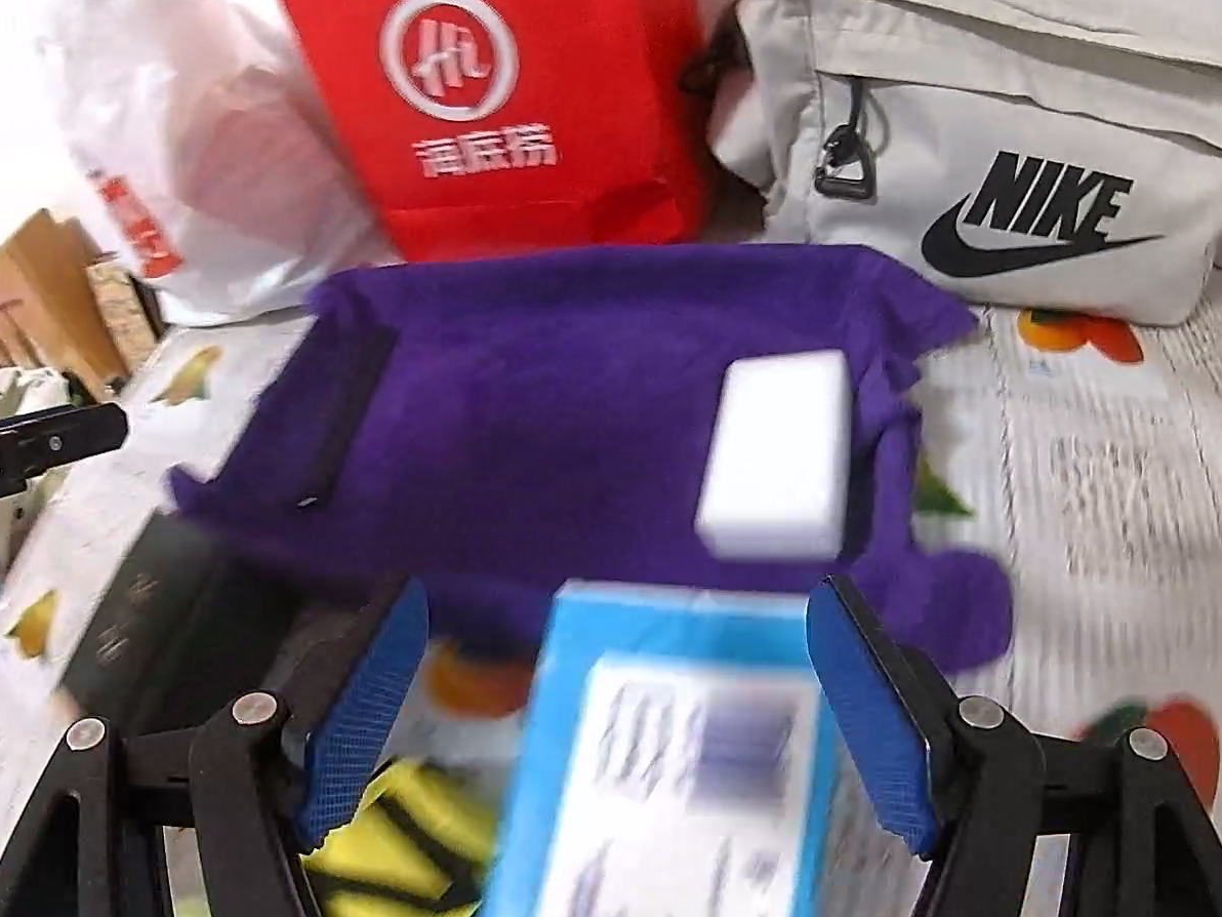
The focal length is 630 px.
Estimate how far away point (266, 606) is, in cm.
24.7
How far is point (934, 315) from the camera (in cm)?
29.1
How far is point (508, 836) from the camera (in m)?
0.143
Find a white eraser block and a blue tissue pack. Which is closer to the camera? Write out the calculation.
White eraser block: pixel (778, 463), depth ≈ 22.5 cm
Blue tissue pack: pixel (647, 912), depth ≈ 12.3 cm
Compare the depths: 12.3 < 22.5
Closer: blue tissue pack
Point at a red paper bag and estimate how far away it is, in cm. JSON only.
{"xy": [493, 13], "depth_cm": 28.0}
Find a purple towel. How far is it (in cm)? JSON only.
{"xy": [493, 430], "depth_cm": 32.0}
